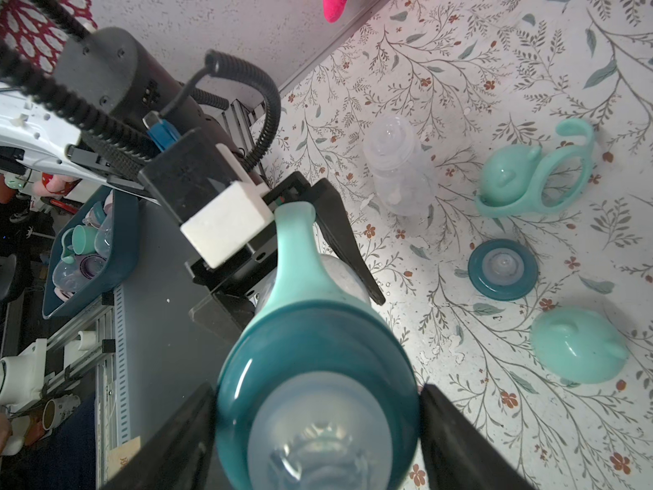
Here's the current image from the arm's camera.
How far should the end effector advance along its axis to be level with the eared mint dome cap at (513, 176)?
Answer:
Around 24.3 cm
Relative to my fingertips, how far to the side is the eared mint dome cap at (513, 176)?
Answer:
Right: 21.3 cm
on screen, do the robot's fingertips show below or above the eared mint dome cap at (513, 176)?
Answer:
Below
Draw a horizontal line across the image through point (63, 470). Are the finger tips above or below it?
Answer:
Above
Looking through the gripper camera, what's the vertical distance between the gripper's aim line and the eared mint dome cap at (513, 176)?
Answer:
Up: 1.3 cm
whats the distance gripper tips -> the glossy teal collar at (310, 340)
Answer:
Around 3.1 cm
